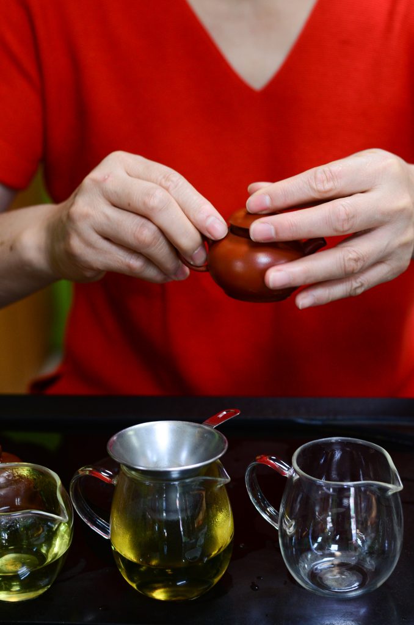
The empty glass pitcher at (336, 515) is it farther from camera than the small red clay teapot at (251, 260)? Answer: no
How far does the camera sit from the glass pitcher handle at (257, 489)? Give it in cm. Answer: 66.9 centimetres
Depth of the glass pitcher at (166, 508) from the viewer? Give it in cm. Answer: 60.8 centimetres
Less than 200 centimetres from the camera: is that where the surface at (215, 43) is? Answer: yes
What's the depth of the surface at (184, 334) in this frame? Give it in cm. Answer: 96.9 centimetres
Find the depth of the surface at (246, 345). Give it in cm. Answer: 96.7 centimetres
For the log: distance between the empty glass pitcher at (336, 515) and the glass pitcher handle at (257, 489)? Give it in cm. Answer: 6.5 centimetres
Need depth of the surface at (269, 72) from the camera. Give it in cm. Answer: 91.9 centimetres
